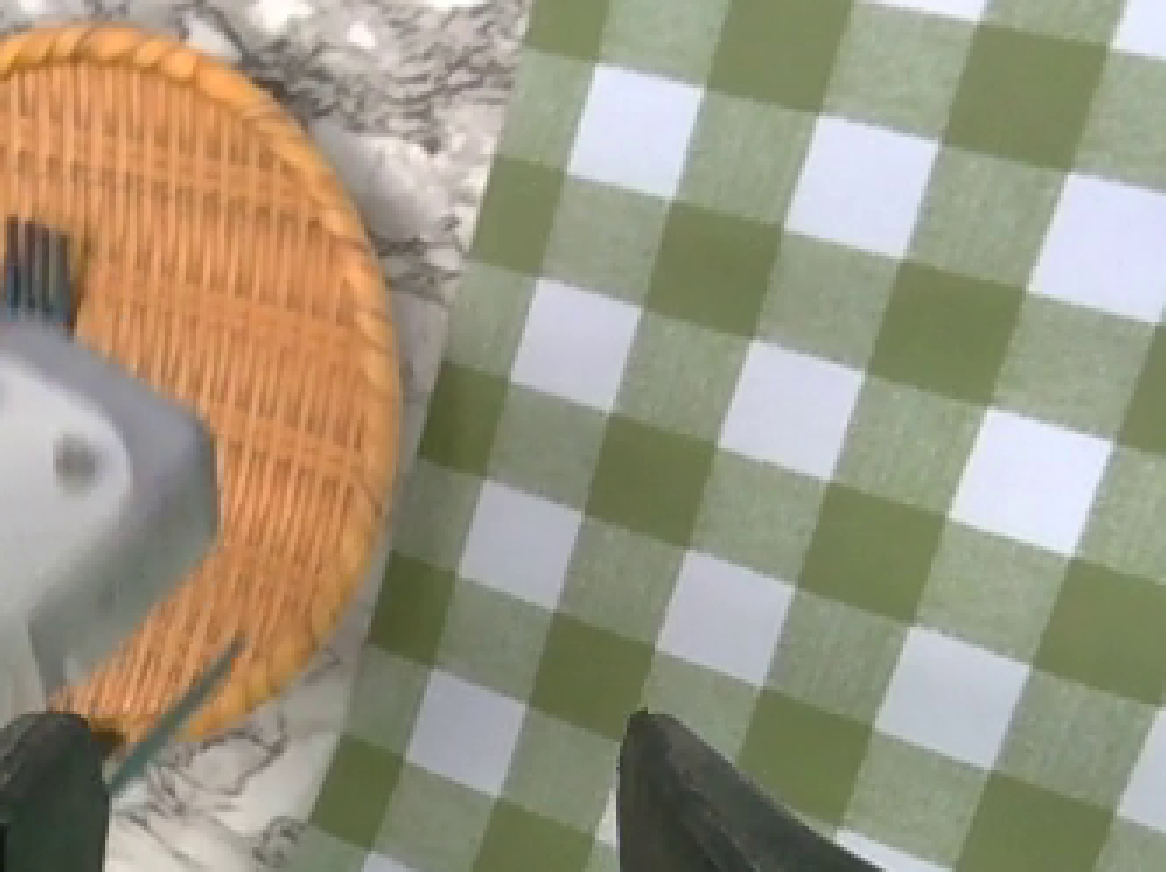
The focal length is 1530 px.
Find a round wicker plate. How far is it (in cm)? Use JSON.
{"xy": [96, 134], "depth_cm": 37.2}
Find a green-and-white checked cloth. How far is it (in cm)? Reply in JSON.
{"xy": [1157, 407], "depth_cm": 29.4}
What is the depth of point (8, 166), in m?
0.384
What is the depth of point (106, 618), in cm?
20.6
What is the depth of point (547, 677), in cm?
35.5
